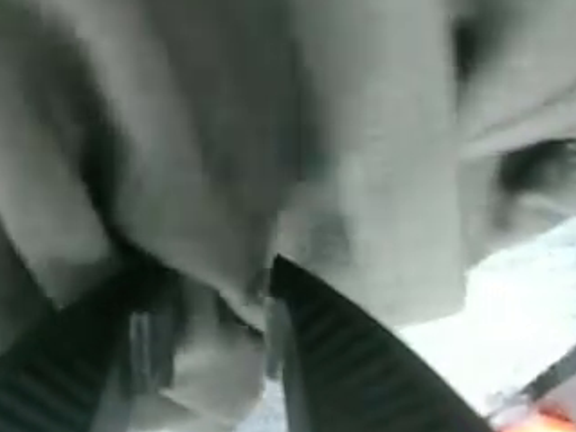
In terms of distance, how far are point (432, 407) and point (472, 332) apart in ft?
0.36

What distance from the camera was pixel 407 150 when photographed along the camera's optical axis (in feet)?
0.43

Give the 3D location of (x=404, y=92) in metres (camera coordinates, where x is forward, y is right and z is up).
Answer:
(0.125, 0.018, 0.019)

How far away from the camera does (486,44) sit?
0.402 ft

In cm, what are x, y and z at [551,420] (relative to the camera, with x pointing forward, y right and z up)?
(24.2, 7.2, -5.6)

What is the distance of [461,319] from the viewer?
201 millimetres

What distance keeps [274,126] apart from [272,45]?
0.042 feet

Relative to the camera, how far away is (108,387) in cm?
10.8

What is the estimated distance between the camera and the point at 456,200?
0.479 ft

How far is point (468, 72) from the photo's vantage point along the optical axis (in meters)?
0.13

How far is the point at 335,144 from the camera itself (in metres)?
0.13

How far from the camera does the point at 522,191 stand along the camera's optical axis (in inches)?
6.16

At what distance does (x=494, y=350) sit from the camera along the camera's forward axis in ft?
0.71

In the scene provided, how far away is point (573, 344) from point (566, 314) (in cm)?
2.0

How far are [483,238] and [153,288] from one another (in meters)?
0.07

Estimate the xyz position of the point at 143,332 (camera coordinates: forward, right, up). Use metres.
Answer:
(0.120, -0.021, -0.017)

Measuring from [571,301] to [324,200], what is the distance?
88mm

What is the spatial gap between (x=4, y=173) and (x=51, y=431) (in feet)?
0.14
